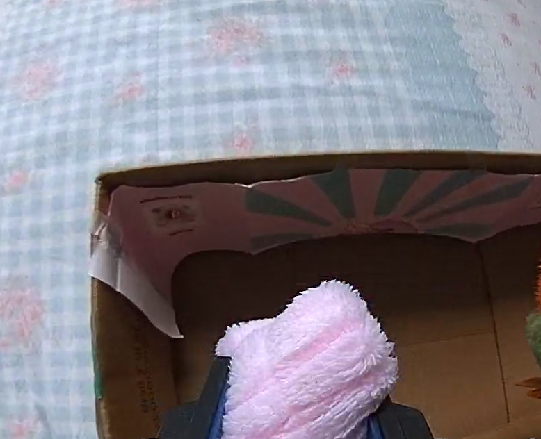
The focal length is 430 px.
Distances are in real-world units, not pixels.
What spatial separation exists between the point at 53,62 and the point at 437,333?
1.206 ft

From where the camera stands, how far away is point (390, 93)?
31.3 cm

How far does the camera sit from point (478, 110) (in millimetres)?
313

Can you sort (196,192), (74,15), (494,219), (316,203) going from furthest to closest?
(74,15) > (494,219) > (316,203) > (196,192)

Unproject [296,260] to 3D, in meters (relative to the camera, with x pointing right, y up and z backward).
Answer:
(0.016, -0.025, -0.261)

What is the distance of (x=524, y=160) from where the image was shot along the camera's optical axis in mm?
191

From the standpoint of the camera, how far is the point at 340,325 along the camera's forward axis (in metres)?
0.093

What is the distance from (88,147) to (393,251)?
0.743ft

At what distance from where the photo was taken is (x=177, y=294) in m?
0.253

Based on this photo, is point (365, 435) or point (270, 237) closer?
point (365, 435)

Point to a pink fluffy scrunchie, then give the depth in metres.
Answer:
(307, 394), 0.085 metres

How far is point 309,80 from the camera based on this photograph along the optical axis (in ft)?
1.029

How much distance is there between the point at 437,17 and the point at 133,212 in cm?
31.9

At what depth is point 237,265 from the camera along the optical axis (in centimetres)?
25.9

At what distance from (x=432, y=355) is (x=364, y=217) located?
100mm

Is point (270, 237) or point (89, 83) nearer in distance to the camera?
point (270, 237)

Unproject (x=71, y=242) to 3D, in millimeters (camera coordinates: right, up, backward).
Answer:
(-136, -13, -270)

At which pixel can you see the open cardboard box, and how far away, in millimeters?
(130, 394), 167 millimeters

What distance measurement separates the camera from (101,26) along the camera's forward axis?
332mm
